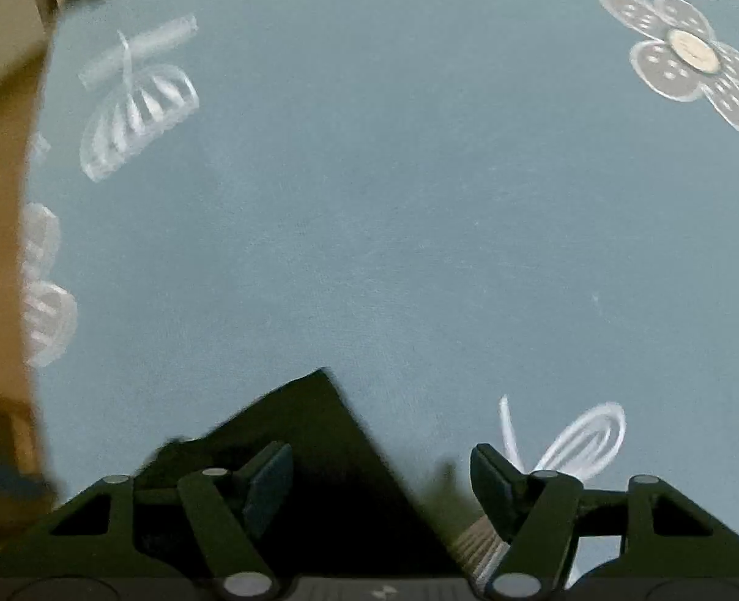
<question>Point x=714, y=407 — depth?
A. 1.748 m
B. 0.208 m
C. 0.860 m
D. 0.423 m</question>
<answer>B</answer>
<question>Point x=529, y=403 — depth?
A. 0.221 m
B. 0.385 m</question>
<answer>A</answer>
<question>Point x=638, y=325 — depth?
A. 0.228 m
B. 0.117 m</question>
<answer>A</answer>
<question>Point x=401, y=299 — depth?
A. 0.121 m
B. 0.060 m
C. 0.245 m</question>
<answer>C</answer>
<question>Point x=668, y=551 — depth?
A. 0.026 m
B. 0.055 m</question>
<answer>B</answer>
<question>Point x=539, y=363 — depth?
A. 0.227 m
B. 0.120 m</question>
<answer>A</answer>
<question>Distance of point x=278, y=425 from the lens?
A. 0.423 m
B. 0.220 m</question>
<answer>B</answer>
